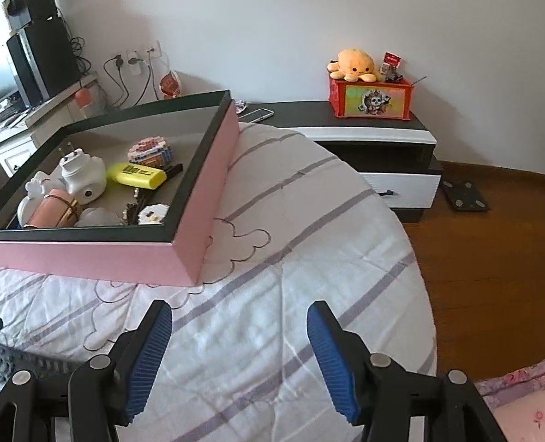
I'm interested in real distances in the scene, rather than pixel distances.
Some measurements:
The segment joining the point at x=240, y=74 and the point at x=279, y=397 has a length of 49in.
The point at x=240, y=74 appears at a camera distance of 45in.
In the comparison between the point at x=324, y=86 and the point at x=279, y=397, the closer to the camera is the point at x=279, y=397.
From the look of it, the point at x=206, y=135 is 9in from the camera.
